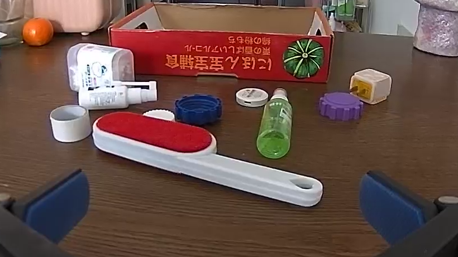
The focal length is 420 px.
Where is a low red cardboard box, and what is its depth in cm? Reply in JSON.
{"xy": [244, 41], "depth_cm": 58.3}
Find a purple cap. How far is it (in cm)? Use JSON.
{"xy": [340, 106], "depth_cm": 48.1}
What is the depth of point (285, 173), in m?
0.34
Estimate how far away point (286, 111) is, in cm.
43.9
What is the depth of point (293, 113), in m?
0.50
